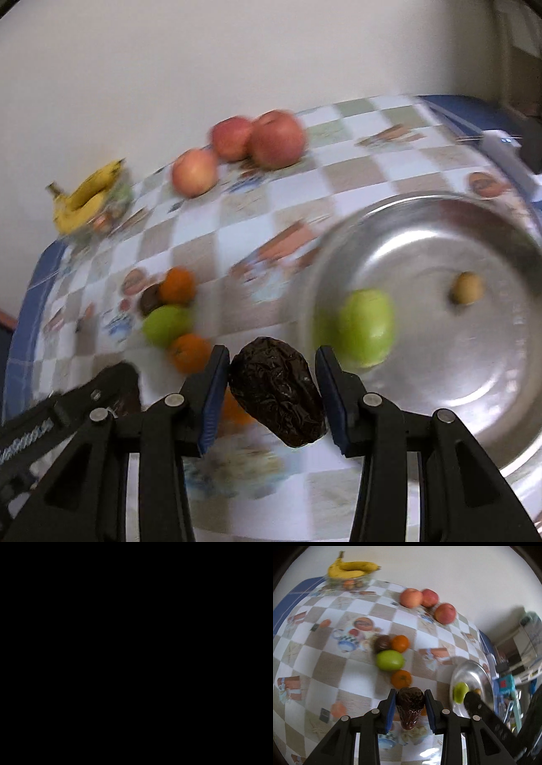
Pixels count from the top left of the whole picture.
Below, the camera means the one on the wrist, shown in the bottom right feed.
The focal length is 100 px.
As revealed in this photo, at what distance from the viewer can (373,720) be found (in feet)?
0.208

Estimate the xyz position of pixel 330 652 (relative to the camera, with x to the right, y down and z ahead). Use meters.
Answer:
(-0.157, -0.024, 0.163)

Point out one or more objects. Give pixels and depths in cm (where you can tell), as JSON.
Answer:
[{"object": "dark wrinkled date-like fruit", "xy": [410, 707], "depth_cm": 10.0}, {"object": "glass bowl", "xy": [349, 582]}]

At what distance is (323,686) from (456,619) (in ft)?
1.645

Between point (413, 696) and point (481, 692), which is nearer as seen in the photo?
point (413, 696)

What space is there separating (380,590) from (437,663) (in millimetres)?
319

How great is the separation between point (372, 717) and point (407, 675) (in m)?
0.115

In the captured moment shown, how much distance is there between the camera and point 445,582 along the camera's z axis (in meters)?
0.308

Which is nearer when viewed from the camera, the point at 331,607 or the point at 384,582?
the point at 331,607

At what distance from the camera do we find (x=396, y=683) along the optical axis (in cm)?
17.3

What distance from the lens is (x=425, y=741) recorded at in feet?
0.546

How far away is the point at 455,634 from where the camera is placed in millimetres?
329

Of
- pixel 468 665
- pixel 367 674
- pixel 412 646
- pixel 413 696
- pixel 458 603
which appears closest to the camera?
pixel 413 696

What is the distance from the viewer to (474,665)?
273 millimetres

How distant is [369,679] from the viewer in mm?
177

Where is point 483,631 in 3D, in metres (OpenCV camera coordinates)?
(0.458, -0.203, 0.490)

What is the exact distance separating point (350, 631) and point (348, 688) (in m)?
0.125

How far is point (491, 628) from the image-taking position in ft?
1.482
